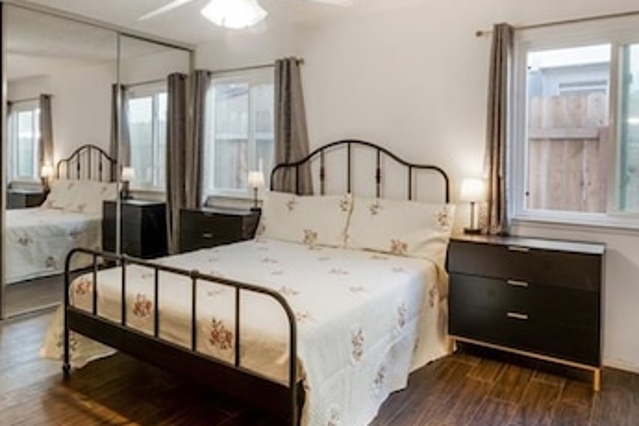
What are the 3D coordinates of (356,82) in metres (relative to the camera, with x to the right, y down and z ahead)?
(0.31, -1.17, 4.44)

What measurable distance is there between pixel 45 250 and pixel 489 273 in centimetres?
358

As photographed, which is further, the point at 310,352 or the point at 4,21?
the point at 4,21

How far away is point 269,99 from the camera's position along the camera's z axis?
5.02 meters

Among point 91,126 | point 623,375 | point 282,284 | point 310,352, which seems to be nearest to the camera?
point 310,352

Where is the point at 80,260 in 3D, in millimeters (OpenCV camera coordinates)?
(-2235, 432, 4561)

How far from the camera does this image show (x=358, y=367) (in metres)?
2.61

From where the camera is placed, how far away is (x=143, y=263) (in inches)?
109

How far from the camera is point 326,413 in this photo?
2325mm

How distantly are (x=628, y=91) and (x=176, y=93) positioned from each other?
12.9 feet

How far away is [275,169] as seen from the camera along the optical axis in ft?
15.7

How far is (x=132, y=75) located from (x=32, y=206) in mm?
1602

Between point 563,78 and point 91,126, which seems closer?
point 563,78

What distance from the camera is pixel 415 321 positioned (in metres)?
3.37

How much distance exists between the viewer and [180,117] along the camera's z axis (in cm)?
519

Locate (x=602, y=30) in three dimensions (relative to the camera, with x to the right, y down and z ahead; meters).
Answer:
(1.86, -1.23, 3.49)

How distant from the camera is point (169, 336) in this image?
259 centimetres

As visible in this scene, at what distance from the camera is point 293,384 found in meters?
2.18

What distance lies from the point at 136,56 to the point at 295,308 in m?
3.49

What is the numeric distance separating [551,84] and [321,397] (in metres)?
2.79

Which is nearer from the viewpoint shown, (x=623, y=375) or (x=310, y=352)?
(x=310, y=352)

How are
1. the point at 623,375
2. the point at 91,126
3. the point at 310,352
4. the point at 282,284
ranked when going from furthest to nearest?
the point at 91,126 > the point at 623,375 > the point at 282,284 > the point at 310,352

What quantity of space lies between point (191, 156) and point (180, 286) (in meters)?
2.62
